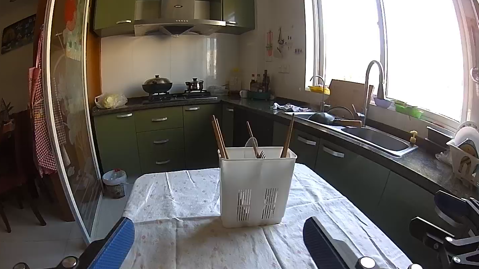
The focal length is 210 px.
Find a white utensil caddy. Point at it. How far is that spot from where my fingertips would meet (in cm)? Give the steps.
Where the fingertips would meet: at (217, 216), depth ≈ 13.1 cm
White utensil caddy: at (257, 186), depth ≈ 37.9 cm
Forward = object depth − fingertip depth = 37.9 − 13.1 = 24.8 cm
Right of the fingertips ≈ 7.3 cm
Down from the fingertips ≈ 0.9 cm
Total distance = √(forward² + right² + down²) = √(24.8² + 7.3² + 0.9²) = 25.9 cm
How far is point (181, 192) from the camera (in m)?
0.555
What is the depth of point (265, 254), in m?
0.347
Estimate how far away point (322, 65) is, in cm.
151.4
